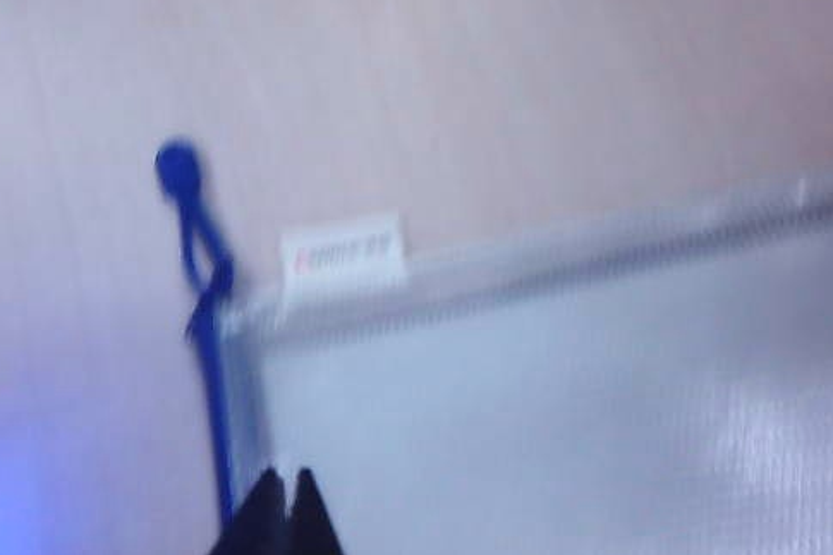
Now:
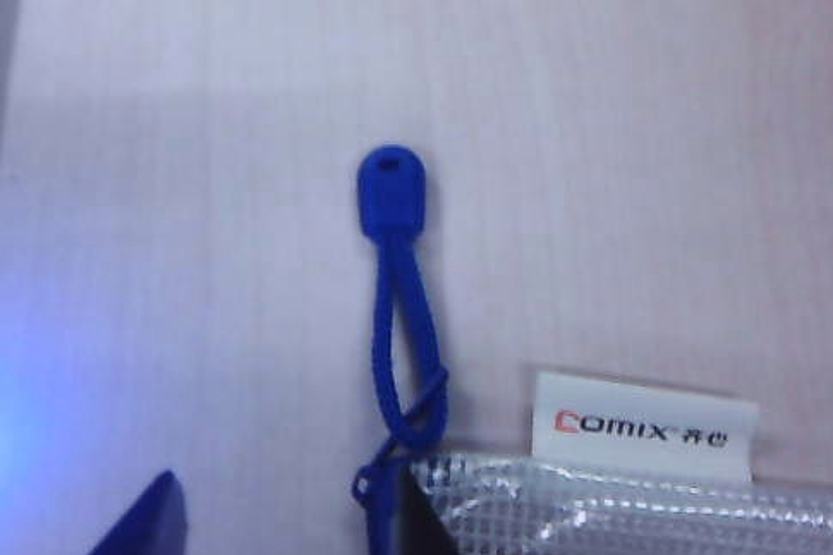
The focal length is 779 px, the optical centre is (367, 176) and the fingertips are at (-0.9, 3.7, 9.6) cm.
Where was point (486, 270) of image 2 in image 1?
[243, 192]
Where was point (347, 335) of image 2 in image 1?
[167, 259]
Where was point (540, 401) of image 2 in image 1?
[286, 253]
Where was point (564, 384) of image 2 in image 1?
[297, 239]
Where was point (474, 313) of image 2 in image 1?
[241, 219]
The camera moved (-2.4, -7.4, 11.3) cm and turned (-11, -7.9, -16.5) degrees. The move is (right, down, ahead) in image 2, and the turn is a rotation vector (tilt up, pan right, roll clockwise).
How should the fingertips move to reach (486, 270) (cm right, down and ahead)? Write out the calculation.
Same point in image 1: (243, 192)
Lens distortion: small
With the camera's turn undone = (243, 192) rotated by (11, 7.9, 16.5) degrees = (371, 23)
Shift in y = 23 - 270 = -247 px
Pixels from centre = 23 - 176 = -153 px
Depth = (focal length * move down - pixels from centre * move ahead) / shift = (779 * (-7.4) - (-153) * 11.3) / (-247) = (-5764.6 - (-1728.9)) / (-247) = -4035.7 / (-247) = 16.3 cm
Right of the camera = (x - centre x) * depth / focal length = (486 - 367) * 16.3 / 779 = 2.5 cm
Down from the camera = (y - centre y) * depth / focal length = (270 - 176) * 16.3 / 779 = 2.0 cm
Offset = (right, down, depth) - fingertips = (2.5, 2.0, 16.3) - (-0.9, 3.7, 9.6) = (3.4, -1.7, 6.7) cm
Would closing now pinch that exact spot? no
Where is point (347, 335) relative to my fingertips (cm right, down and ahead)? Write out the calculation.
Same point in image 1: (167, 259)
Lens distortion: small
With the camera's turn undone = (167, 259) rotated by (11, 7.9, 16.5) degrees = (283, 67)
Shift in y = 67 - 335 = -268 px
Pixels from centre = 67 - 176 = -109 px
Depth = (focal length * move down - pixels from centre * move ahead) / shift = (779 * (-7.4) - (-109) * 11.3) / (-268) = (-5764.6 - (-1231.7)) / (-268) = -4532.9 / (-268) = 16.9 cm
Right of the camera = (x - centre x) * depth / focal length = (347 - 367) * 16.9 / 779 = -0.4 cm
Down from the camera = (y - centre y) * depth / focal length = (335 - 176) * 16.9 / 779 = 3.4 cm
Offset = (right, down, depth) - fingertips = (-0.4, 3.4, 16.9) - (-0.9, 3.7, 9.6) = (0.5, -0.3, 7.3) cm
Would closing now pinch that exact spot? no
